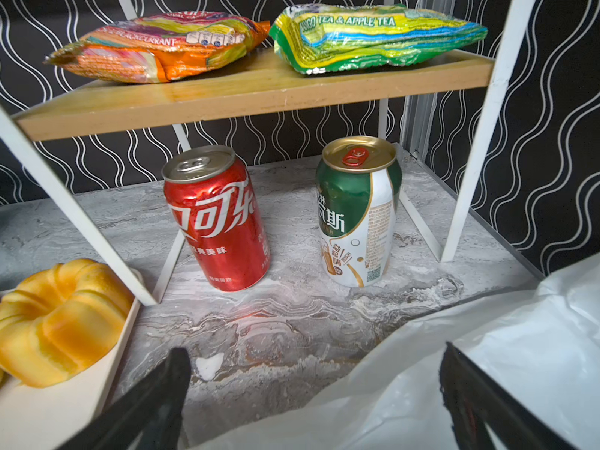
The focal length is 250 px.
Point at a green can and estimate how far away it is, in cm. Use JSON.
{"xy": [358, 210], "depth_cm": 17.7}
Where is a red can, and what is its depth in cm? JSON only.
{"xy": [218, 218], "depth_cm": 18.6}
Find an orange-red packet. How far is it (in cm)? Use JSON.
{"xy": [159, 47], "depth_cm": 17.2}
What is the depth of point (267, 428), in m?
0.12
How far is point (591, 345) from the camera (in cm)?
13.8
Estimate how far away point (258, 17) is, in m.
0.36
